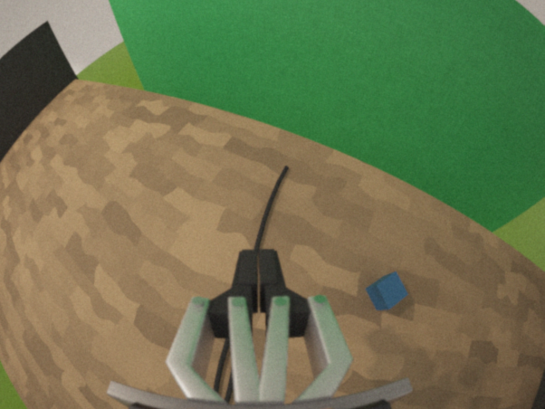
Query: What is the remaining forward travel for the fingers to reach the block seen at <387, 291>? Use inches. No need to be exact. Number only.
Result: 2
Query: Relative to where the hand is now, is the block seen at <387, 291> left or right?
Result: right
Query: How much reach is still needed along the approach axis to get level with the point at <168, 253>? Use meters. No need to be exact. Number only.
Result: 0.12
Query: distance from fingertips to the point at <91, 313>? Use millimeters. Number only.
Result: 275
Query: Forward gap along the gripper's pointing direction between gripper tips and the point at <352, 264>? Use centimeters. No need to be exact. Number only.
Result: 10
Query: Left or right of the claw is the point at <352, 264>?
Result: right
